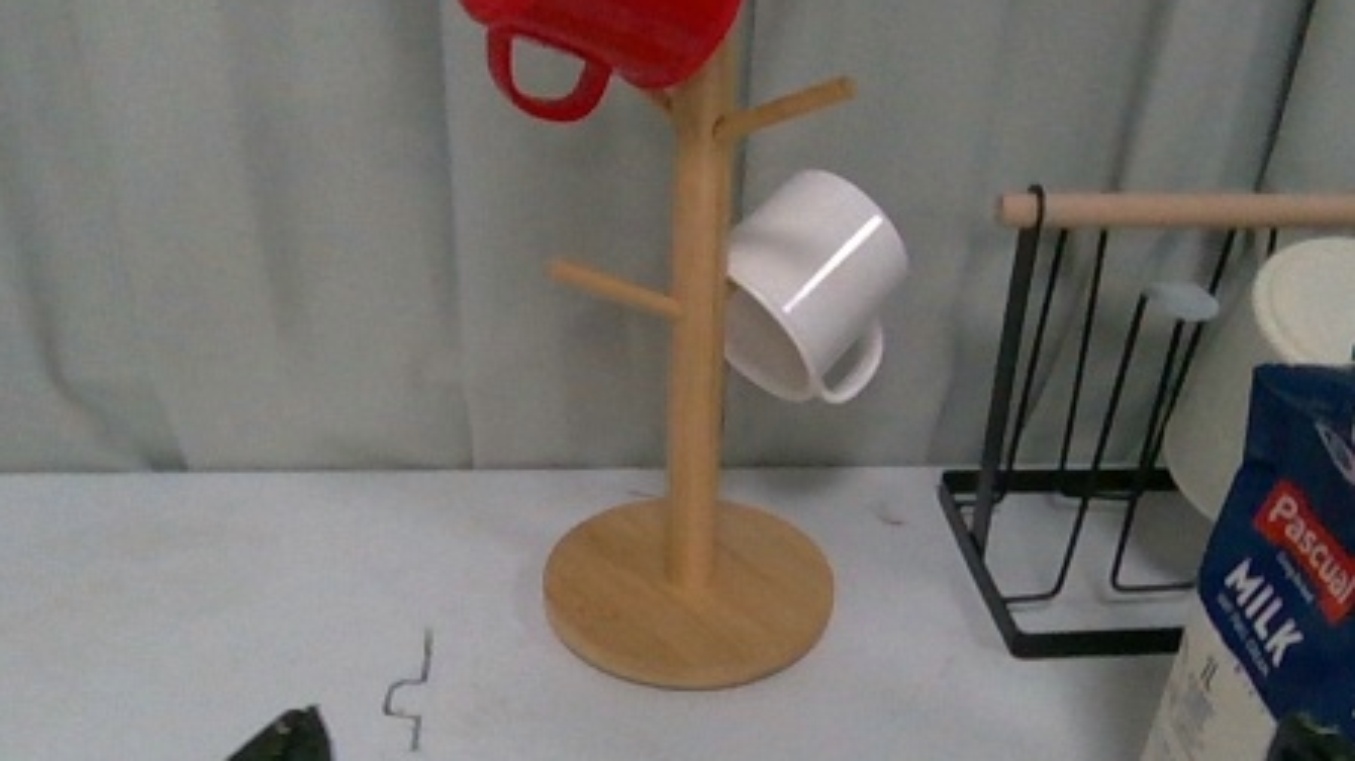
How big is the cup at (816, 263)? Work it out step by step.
Actual span ≈ 8.8 cm
Opposite edges: (779, 394), (840, 181)
Apparent span = √((840 - 779)² + (394 - 181)²) = 222 px
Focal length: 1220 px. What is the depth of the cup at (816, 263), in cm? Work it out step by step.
Distance from the camera = focal length · actual span / apparent span = 1220 · 8.8 / 222 = 48.4 cm
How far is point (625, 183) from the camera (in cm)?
50.8
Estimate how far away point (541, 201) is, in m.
0.510
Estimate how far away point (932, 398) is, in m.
0.597
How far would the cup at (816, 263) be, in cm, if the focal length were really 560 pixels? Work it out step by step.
Distance from the camera = focal length · actual span / apparent span = 560 · 8.8 / 222 = 22.2 cm
